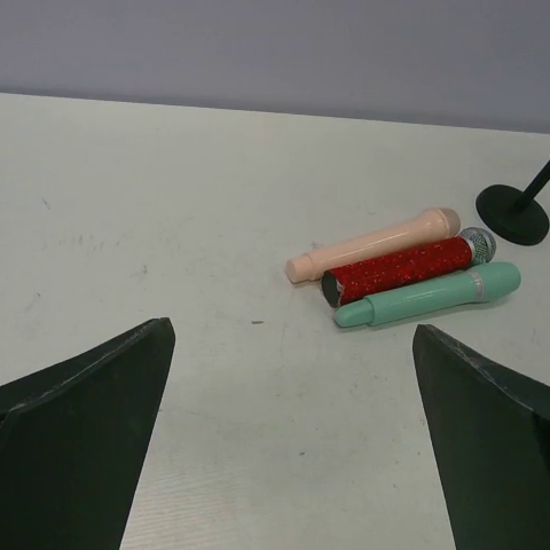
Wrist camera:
Operator: Which object, the glittery red microphone near x=345, y=285 or the pale pink microphone near x=439, y=224, has more distance to the camera?
Robot: pale pink microphone
Operator: How wide is the mint green microphone near x=485, y=283, for grasping purposes, in centimetres? Number only.
Robot: 3.3
Operator: I'd like to know the width of the glittery red microphone near x=345, y=285. Use centimetres. Number only.
Robot: 3.8
